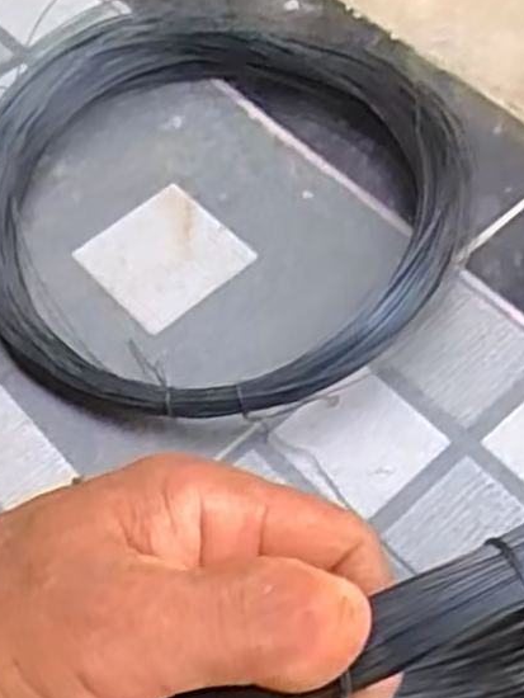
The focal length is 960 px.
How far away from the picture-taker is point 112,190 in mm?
607

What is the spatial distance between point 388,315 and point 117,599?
335 mm

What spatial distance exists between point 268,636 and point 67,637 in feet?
0.123

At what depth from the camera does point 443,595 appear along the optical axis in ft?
0.644

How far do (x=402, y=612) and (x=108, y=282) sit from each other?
410 millimetres

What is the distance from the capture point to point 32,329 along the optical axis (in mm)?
544

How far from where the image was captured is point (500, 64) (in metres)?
0.640

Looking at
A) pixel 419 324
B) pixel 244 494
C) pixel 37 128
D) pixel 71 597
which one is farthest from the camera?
pixel 37 128

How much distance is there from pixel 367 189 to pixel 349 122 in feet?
0.158

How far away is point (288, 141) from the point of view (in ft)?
2.026

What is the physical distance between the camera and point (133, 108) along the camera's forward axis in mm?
636

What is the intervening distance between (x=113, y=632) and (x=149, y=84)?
0.516 meters

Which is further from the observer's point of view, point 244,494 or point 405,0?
point 405,0

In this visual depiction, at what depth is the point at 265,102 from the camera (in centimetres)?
64.3

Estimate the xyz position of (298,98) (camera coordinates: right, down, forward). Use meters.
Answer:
(0.024, -0.166, 0.632)

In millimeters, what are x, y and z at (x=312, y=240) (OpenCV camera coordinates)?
(31, -66, 583)

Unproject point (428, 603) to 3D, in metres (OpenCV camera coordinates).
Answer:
(0.033, 0.051, 0.196)

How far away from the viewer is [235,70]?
0.638 metres

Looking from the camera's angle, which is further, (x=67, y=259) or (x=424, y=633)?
(x=67, y=259)

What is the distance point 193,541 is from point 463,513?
1.017 ft

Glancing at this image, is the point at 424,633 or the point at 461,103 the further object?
the point at 461,103

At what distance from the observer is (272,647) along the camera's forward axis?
0.185 metres

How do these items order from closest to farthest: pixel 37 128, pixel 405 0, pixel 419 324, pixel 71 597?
pixel 71 597, pixel 419 324, pixel 37 128, pixel 405 0
